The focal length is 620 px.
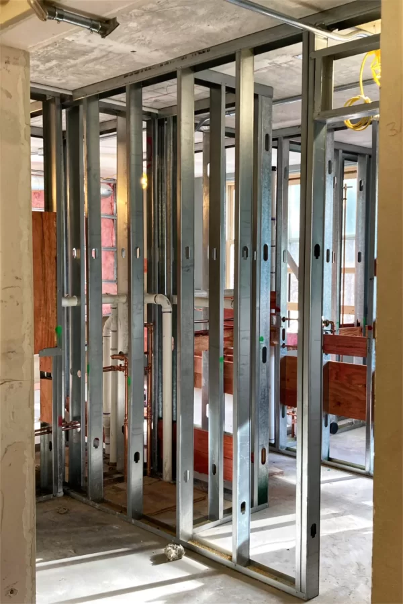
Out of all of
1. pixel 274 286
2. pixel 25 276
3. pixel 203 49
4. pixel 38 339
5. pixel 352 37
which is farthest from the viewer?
pixel 274 286

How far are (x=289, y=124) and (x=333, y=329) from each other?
1657 millimetres

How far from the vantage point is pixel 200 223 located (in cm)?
805

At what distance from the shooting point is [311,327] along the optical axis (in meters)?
2.63

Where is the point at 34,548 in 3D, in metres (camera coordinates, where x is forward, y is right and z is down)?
(2.08, -0.56, 0.83)

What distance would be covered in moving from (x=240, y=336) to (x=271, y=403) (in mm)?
2214

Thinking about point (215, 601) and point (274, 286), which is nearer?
point (215, 601)

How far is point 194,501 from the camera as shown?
386 centimetres

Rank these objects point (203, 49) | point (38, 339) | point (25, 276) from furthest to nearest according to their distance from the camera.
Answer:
1. point (38, 339)
2. point (203, 49)
3. point (25, 276)

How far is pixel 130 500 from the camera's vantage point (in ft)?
11.8

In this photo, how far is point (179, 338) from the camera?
10.8ft

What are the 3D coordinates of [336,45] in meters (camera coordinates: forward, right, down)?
(2.50, 0.55, -1.04)

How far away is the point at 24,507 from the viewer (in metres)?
2.04

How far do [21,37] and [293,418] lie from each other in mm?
4157

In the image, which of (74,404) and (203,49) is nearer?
(203,49)

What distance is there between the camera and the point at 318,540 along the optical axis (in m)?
2.72

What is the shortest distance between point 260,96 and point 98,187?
1126mm

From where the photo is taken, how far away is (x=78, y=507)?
12.5ft

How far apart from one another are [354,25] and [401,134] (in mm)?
1841

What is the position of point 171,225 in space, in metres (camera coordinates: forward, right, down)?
(4.27, -0.21, -0.53)

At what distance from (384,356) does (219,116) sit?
2.68 metres

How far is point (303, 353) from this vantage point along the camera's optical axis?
8.68ft

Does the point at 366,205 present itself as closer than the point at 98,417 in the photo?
No
